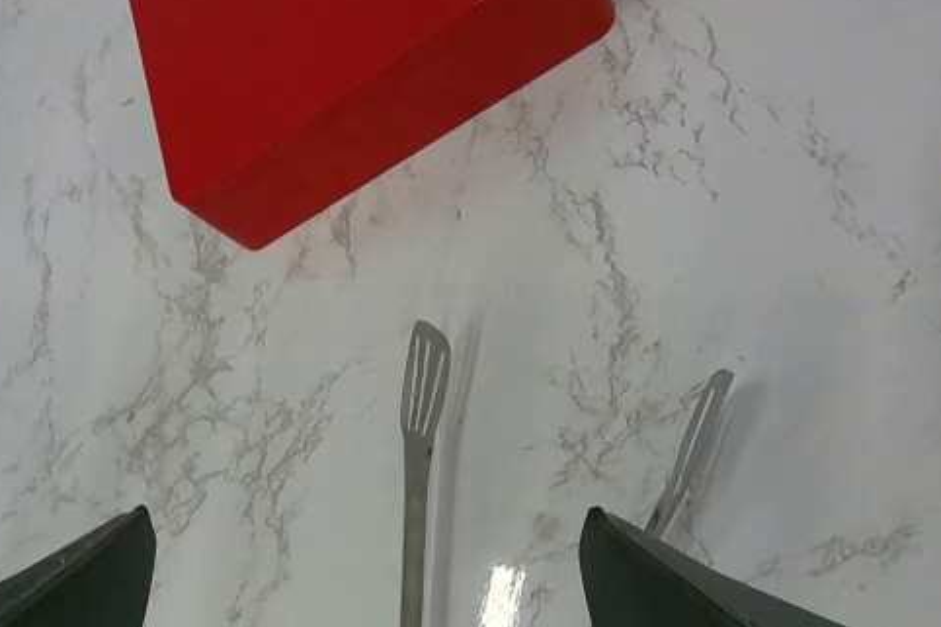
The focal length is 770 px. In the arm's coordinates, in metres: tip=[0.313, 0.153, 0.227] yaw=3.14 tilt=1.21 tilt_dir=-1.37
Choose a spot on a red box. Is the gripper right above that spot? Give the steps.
Red box: at (305, 71)
Going straight down, the gripper lands at: (607, 597)
Error right in the image ≈ -0.111 m
Error up in the image ≈ 0.267 m
Image right, in the arm's axes = (cos(yaw), sin(yaw)) = (cos(3.14), sin(3.14)) = (-1.000, 0.002)
Image up, in the arm's axes = (-sin(yaw), cos(yaw)) = (-0.002, -1.000)
Move = error right × image right + error up × image up = -0.111 × (-1.000, 0.002) + 0.267 × (-0.002, -1.000) = (0.110, -0.267) m
Goal = tip + move = (0.313, 0.153) + (0.110, -0.267) = (0.423, -0.114) m
Distance to move = √(0.110² + (-0.267)²) = 0.289 m
Lined up (within 0.02 m)? 0.289 ≥ 0.02, so no
